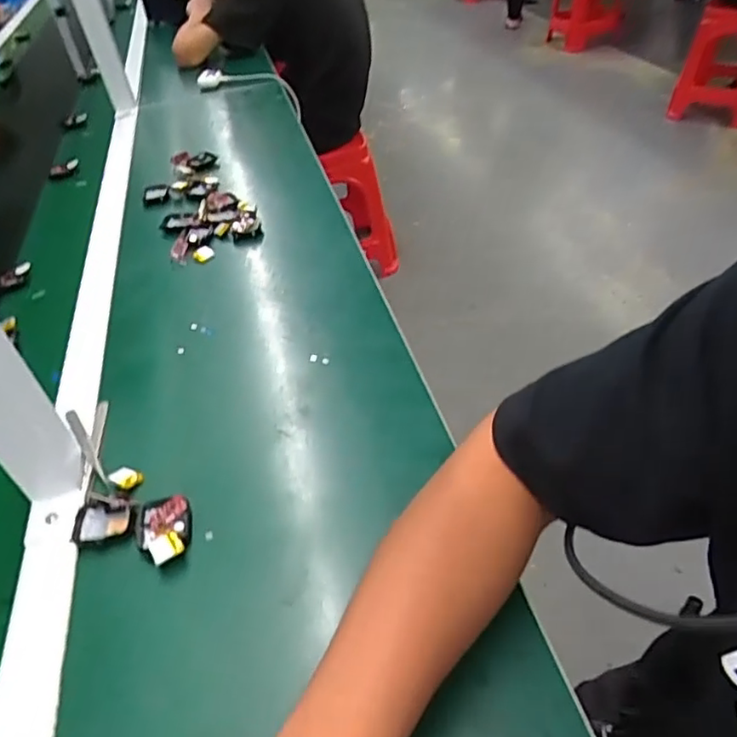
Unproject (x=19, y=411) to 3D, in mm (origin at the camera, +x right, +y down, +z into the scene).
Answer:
(-253, 31, 439)

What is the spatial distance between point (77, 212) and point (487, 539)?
868mm

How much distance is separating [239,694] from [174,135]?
3.596ft

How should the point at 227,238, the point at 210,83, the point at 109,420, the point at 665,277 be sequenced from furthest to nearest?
the point at 665,277 → the point at 210,83 → the point at 227,238 → the point at 109,420

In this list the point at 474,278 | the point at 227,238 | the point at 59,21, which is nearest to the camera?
the point at 227,238

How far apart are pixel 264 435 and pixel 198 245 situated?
328 millimetres

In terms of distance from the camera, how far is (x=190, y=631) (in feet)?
1.30

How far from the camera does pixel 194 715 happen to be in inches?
14.35

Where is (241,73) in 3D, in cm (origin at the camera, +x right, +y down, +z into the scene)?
(-24.9, -57.8, 118.9)

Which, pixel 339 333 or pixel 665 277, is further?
pixel 665 277

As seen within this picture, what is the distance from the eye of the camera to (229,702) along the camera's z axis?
1.214 ft

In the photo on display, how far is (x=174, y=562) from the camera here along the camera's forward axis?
0.43 metres

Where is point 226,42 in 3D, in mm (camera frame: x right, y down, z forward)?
(-299, -689, 1281)

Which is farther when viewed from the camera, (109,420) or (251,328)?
(251,328)

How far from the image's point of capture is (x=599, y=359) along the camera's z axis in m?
0.35

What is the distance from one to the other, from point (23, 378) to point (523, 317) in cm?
157.5

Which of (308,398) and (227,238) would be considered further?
(227,238)

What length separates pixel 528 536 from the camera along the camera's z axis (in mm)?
350

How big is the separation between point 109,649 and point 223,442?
0.587 feet

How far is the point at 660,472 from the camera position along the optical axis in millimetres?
290

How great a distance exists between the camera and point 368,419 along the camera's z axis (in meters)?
0.53

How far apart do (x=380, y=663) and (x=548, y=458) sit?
0.14 meters

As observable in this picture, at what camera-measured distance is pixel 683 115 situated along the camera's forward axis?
2.09m
